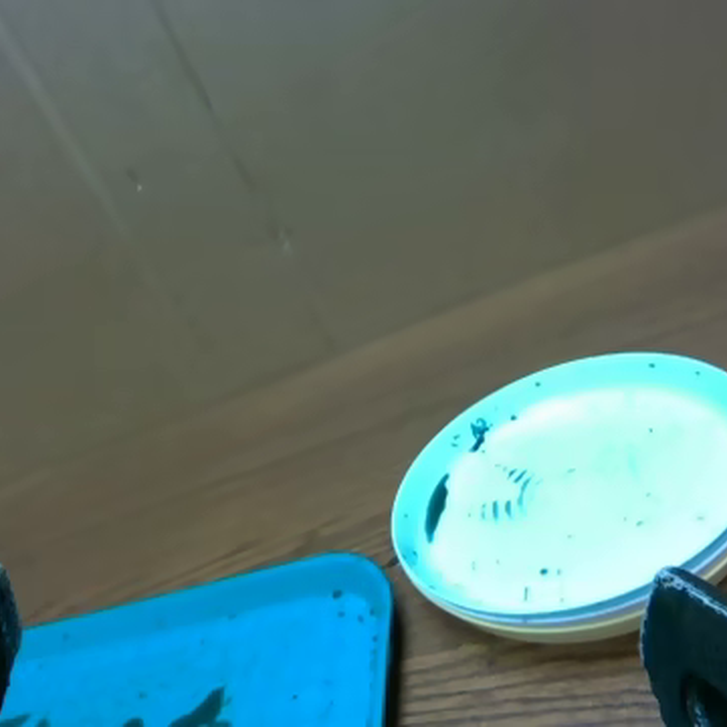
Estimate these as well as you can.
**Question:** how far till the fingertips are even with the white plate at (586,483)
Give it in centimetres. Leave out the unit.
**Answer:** 20.6

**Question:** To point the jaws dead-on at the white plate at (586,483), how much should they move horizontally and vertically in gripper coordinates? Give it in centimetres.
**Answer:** 13.1 to the right, 12.4 down

